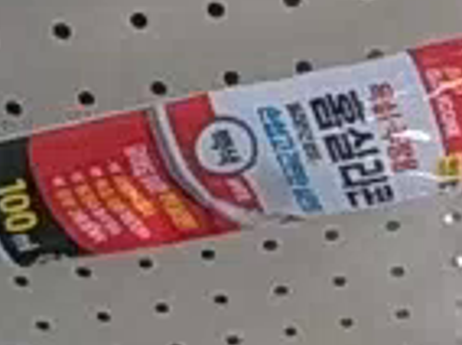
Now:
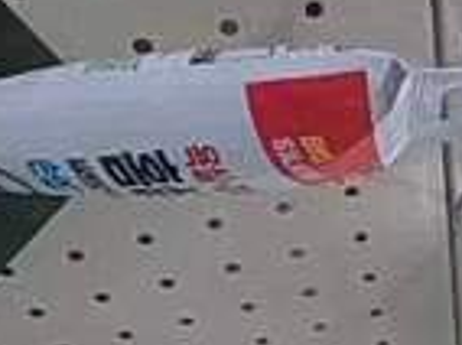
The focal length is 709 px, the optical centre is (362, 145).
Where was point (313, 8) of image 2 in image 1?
hidden
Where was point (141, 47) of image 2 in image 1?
hidden
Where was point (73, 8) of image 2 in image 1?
hidden
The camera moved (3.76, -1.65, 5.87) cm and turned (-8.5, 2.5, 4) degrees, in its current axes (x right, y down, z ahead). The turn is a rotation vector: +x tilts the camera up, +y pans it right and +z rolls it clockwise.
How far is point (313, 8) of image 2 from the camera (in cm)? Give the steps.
Same point in image 1: hidden, so can't triangulate
Estimated depth ≈ 23.4 cm
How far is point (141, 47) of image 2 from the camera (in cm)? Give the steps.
Same point in image 1: hidden, so can't triangulate
Estimated depth ≈ 23.2 cm
